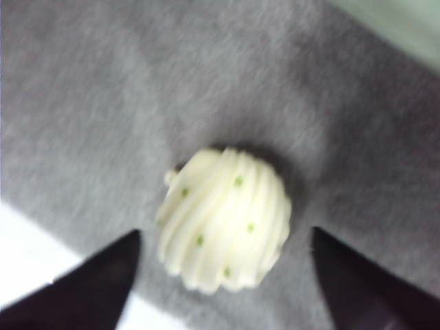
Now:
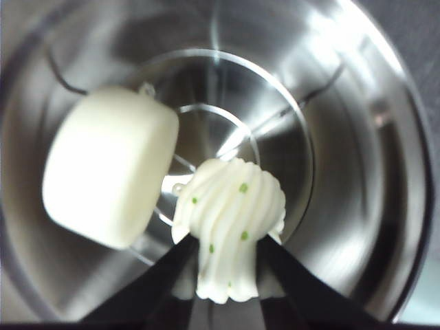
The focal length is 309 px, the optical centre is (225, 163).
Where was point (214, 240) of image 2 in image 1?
moved
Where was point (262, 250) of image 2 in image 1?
on the gripper
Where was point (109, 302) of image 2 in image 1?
on the gripper
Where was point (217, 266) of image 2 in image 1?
moved
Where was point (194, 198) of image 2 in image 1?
moved
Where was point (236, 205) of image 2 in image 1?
moved
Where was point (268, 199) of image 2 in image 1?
moved
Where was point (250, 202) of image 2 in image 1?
moved
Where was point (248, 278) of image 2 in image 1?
moved
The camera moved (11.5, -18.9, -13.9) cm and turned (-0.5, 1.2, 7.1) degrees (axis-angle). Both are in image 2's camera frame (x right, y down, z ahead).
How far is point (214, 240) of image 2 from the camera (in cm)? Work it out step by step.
Match in image 1: it moved, so can't triangulate
Depth ~ 10.8 cm
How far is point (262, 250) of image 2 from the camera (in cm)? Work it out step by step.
Match in image 1: it moves with the camera, so can't triangulate
Depth ~ 10.1 cm
